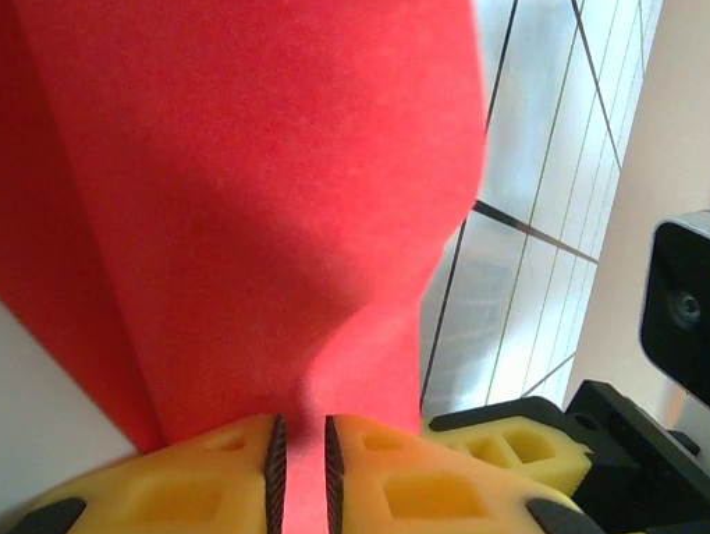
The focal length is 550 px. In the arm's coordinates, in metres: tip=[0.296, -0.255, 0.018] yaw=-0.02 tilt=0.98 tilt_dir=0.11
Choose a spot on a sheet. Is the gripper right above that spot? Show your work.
Sheet: at (230, 151)
Going straight down, the gripper lands at: (302, 437)
Gap right in the picture ~ -0.010 m
Gap up in the picture ~ 0.051 m
Picture right, in the arm's axes = (cos(yaw), sin(yaw)) = (cos(-0.02), sin(-0.02)) = (1.000, -0.020)
Picture up, in the arm's axes = (-sin(yaw), cos(yaw)) = (0.020, 1.000)
Move = gap right * picture right + gap up * picture up = -0.010 * (1.000, -0.020) + 0.051 * (0.020, 1.000) = (-0.009, 0.051) m
Target = tip + move = (0.296, -0.255) + (-0.009, 0.051) = (0.287, -0.204) m
Length of the move = sqrt((-0.009)**2 + 0.051**2) = 0.052 m
Lined up (within 0.02 m)? 0.052 >= 0.02, so no
